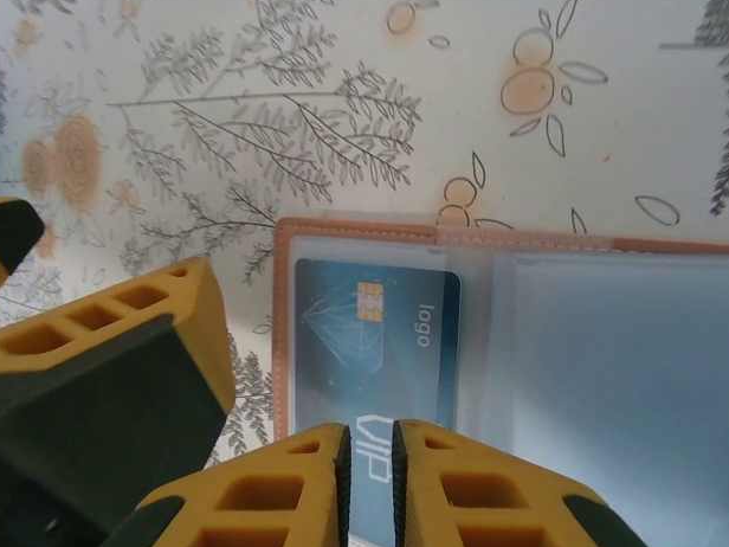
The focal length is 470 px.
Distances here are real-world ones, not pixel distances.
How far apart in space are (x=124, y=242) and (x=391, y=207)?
5.52 inches

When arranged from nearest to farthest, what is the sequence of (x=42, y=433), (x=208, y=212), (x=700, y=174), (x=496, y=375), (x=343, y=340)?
(x=42, y=433) < (x=700, y=174) < (x=496, y=375) < (x=343, y=340) < (x=208, y=212)

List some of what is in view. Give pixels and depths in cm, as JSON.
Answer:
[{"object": "card holder", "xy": [617, 371], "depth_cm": 10.7}, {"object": "blue card", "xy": [368, 335], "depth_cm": 13.9}]

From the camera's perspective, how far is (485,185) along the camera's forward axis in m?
0.122

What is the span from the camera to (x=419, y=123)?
0.428ft

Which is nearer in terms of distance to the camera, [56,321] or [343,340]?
[56,321]

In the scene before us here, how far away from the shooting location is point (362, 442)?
143 mm

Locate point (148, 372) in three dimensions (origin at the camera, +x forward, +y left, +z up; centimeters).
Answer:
(9.4, 4.4, -2.0)

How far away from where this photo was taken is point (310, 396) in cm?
15.3

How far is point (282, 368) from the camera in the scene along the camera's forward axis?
0.545 feet

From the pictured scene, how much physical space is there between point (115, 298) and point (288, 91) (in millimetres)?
87

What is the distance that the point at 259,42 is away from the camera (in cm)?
15.8

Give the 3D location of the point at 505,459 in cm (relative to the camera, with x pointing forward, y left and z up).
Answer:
(7.3, -2.2, -2.9)

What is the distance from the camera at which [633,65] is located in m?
0.102

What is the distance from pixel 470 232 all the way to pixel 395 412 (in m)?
0.057

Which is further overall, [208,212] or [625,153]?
[208,212]

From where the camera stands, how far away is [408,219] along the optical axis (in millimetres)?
135

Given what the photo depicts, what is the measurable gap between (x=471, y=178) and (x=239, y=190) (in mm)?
88
